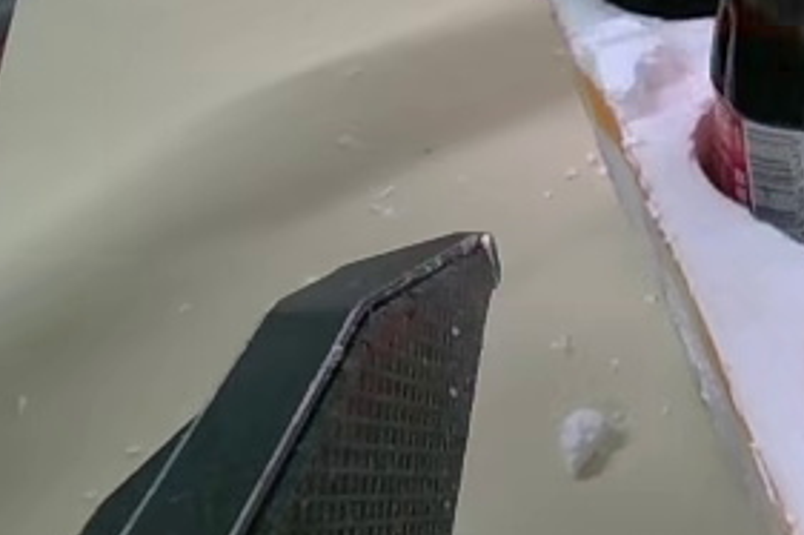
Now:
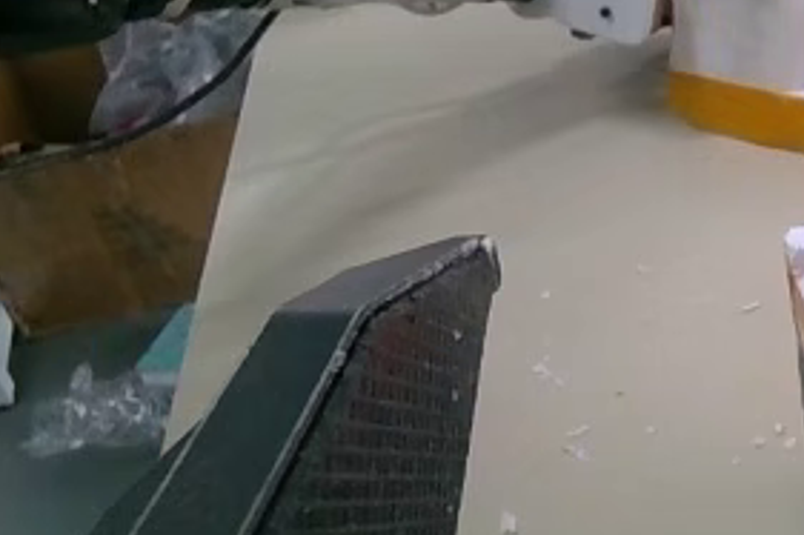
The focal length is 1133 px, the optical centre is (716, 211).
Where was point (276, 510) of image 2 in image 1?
on the gripper
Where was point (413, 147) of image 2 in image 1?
out of view
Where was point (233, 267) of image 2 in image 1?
[25, 96]
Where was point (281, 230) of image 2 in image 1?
[76, 54]
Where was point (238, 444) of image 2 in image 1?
on the gripper
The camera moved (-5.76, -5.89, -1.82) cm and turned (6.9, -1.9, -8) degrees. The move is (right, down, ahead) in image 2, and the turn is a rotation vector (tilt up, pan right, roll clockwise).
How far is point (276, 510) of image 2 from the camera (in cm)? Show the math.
Match in image 1: it moves with the camera, so can't triangulate
Depth ≈ 6.1 cm
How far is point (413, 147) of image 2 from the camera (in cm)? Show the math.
Match in image 1: out of view, so can't triangulate
Depth ≈ 62.1 cm
